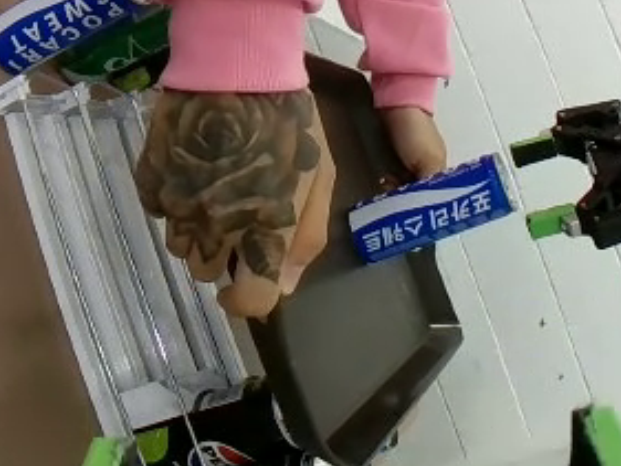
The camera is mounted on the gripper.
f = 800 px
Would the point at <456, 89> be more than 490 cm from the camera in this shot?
no
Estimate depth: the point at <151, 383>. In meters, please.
approx. 0.63 m
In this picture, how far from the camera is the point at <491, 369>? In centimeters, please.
approx. 212 cm
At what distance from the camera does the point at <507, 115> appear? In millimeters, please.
approx. 2047 mm
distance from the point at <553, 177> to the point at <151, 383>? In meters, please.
approx. 1.60 m
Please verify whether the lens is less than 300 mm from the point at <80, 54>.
no
